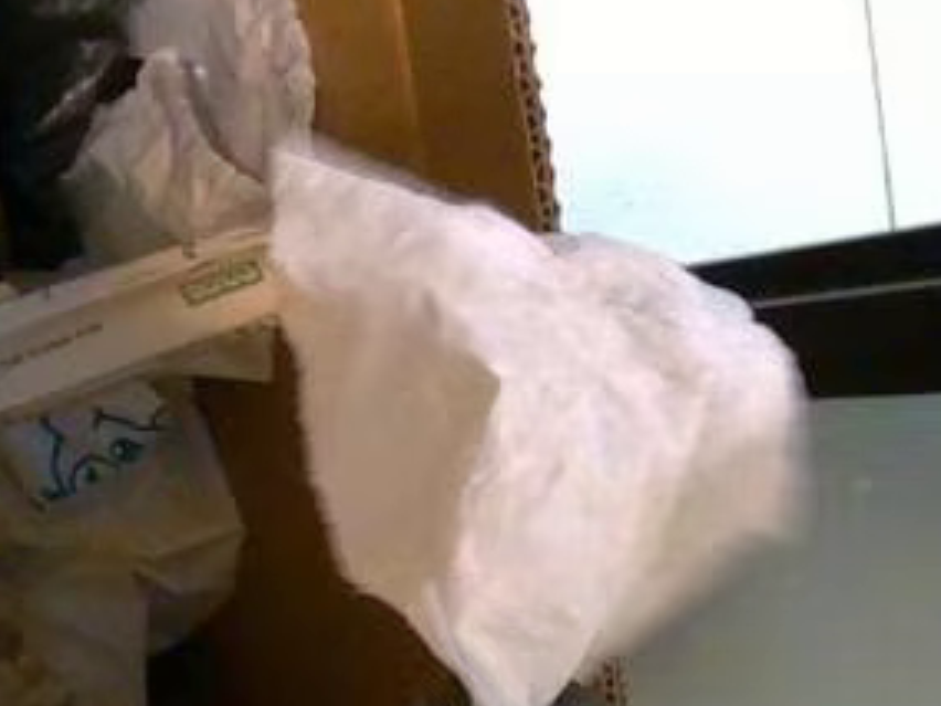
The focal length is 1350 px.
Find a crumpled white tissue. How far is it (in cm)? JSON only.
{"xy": [531, 435], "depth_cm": 10.0}
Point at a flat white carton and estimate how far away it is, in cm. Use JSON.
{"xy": [48, 323], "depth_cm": 35.3}
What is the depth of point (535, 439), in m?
0.100
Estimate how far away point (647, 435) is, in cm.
10.4
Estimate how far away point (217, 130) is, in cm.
36.3
